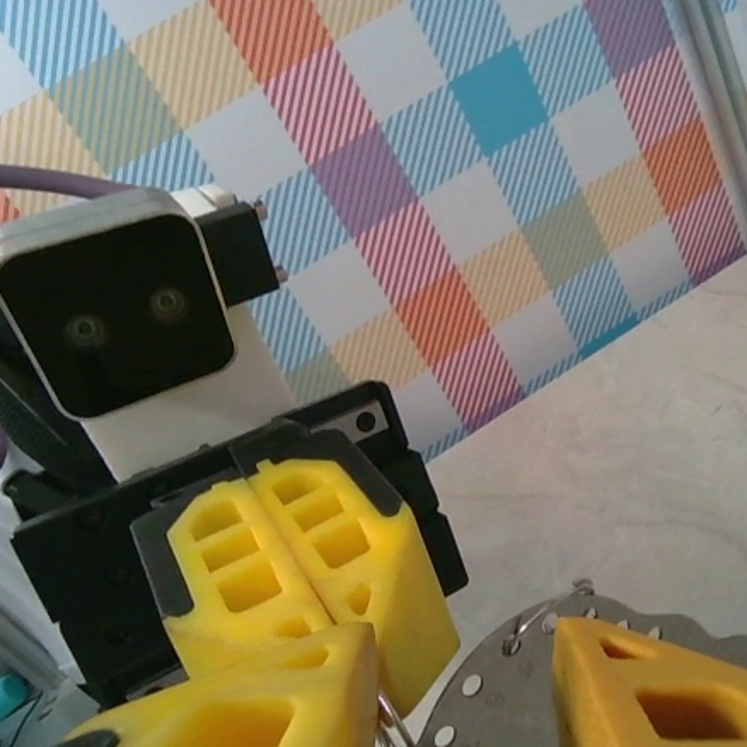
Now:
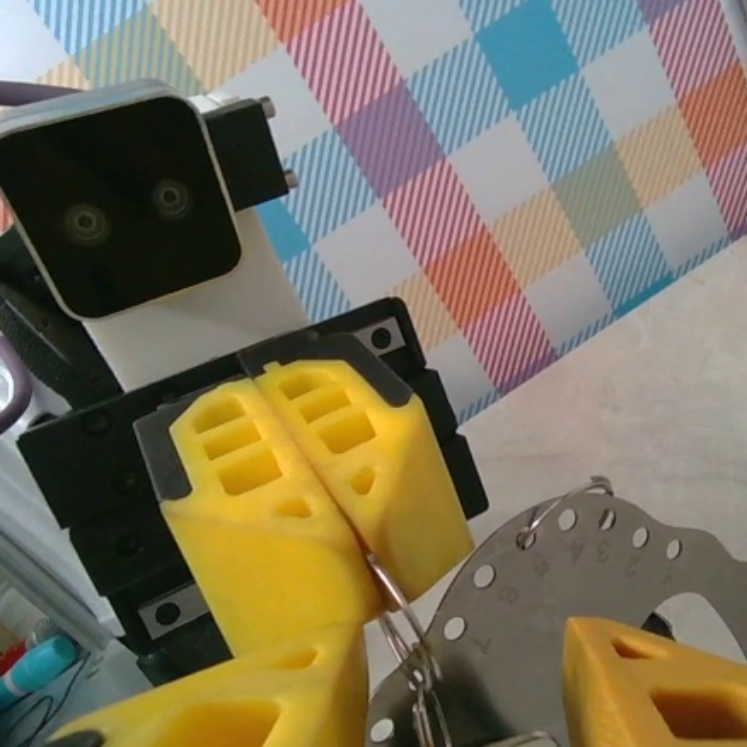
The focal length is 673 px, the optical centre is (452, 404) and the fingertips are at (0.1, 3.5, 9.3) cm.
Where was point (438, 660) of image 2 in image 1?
out of view
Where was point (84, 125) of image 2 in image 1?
[87, 244]
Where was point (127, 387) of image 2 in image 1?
[119, 478]
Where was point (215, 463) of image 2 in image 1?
[215, 575]
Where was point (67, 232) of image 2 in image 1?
[66, 339]
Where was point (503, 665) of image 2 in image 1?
out of view
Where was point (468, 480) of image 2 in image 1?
[446, 555]
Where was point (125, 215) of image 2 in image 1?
[123, 322]
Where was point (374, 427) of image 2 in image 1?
[367, 538]
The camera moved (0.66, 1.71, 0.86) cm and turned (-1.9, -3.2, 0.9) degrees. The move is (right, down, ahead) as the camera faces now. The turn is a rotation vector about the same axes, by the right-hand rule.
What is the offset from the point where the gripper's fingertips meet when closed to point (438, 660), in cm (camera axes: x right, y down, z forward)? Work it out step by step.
Same point in image 1: out of view, so can't triangulate
Depth ≈ 10.1 cm
Right of the camera = (x - centre x) * depth / focal length = (438 - 452) * 10.1 / 673 = -0.2 cm
Down from the camera = (y - centre y) * depth / focal length = (660 - 404) * 10.1 / 673 = 3.8 cm
From the fingertips = (right, down, depth) - fingertips = (-0.2, 3.8, 10.1) - (0.1, 3.5, 9.3) = (-0.3, 0.3, 0.8) cm
Between the fingers? maybe
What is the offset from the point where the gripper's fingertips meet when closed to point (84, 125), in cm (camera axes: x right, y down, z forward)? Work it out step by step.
Same point in image 1: (87, 244)
Lens distortion: small
Without the rotation = (87, 244) rotated by (1.9, 3.2, -0.9) degrees = (129, 230)
Shift in y = 230 - 125 = 105 px
Pixels from centre = 230 - 404 = -174 px
Depth = (focal length * move down - pixels from centre * move ahead) / shift = (673 * 1.71 - (-174) * 0.86) / 105 = (1150.83 - (-149.64)) / 105 = 1300.47 / 105 = 12.4 cm
Right of the camera = (x - centre x) * depth / focal length = (84 - 452) * 12.4 / 673 = -6.8 cm
Down from the camera = (y - centre y) * depth / focal length = (125 - 404) * 12.4 / 673 = -5.1 cm
From the fingertips = (right, down, depth) - fingertips = (-6.8, -5.1, 12.4) - (0.1, 3.5, 9.3) = (-6.9, -8.6, 3.1) cm
Between the fingers? no
